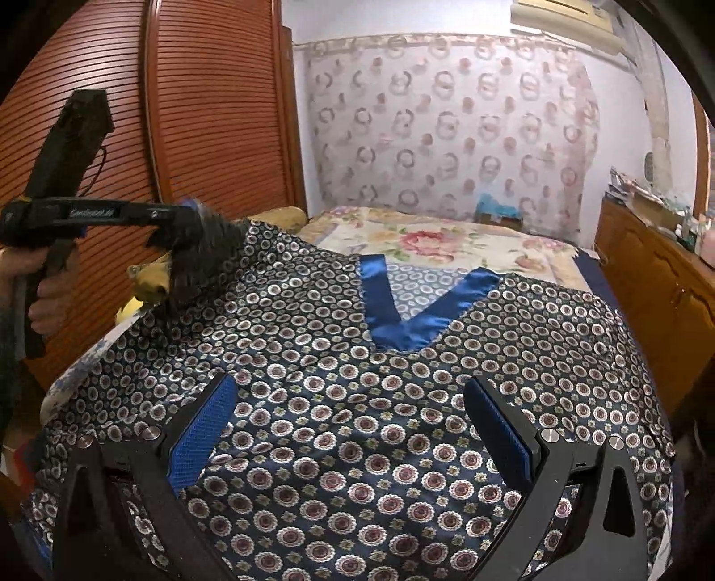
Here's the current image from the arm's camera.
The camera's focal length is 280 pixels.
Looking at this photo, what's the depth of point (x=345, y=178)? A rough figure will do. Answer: Roughly 211 centimeters
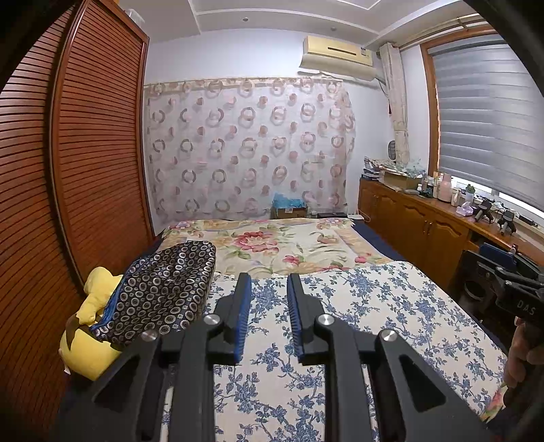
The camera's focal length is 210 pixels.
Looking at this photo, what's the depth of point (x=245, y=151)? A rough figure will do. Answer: Roughly 202 centimeters
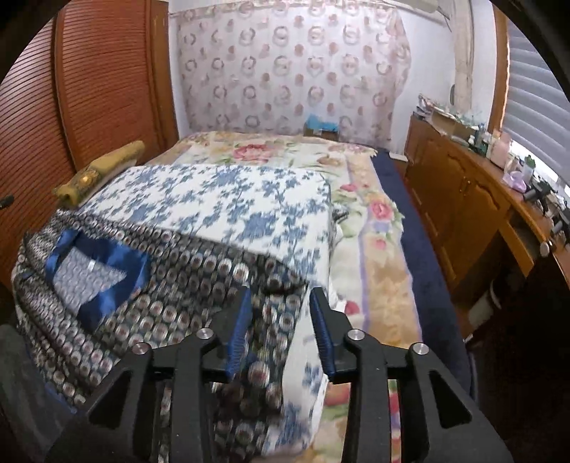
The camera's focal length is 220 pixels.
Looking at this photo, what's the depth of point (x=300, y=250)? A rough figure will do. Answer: Roughly 28 centimeters
